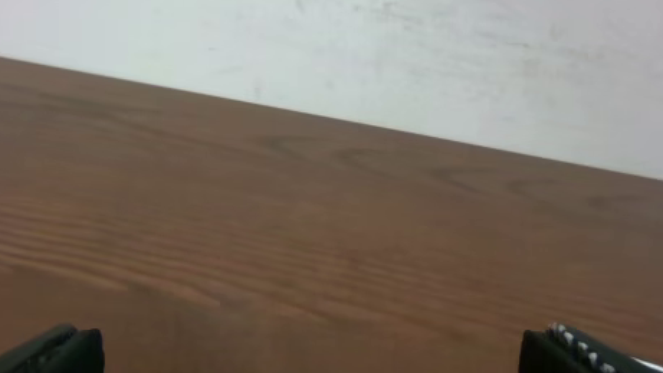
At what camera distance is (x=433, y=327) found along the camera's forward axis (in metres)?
0.337

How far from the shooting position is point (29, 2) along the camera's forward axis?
1.744 feet

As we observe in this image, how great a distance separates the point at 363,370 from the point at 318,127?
34.5 cm

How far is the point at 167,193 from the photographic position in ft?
1.321

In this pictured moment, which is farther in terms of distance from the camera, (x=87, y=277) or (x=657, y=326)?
(x=657, y=326)

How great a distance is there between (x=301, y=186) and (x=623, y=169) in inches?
18.62

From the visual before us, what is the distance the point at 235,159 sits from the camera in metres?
0.475

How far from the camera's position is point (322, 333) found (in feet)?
1.018

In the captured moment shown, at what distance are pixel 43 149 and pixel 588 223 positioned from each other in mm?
558

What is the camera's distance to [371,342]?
0.313 meters

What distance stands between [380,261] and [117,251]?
203 millimetres

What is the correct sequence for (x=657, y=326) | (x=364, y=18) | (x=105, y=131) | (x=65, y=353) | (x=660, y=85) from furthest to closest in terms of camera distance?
(x=660, y=85) > (x=364, y=18) > (x=105, y=131) > (x=657, y=326) > (x=65, y=353)

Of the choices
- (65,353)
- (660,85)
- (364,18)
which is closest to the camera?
(65,353)

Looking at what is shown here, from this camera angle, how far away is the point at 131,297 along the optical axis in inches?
11.86

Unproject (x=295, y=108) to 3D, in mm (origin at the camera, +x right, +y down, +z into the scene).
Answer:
(-47, -100, 600)

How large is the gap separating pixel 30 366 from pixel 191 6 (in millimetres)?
529

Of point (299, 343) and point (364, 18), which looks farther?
point (364, 18)

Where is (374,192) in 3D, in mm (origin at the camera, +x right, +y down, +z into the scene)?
(43, 6, 478)

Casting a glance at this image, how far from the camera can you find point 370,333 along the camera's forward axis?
0.319 metres

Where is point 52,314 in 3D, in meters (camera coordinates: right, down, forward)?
(-0.170, 0.078, 0.277)

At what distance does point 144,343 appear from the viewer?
27.5 cm

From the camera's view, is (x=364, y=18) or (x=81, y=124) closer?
(x=81, y=124)

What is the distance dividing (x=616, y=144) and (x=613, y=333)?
13.64 inches
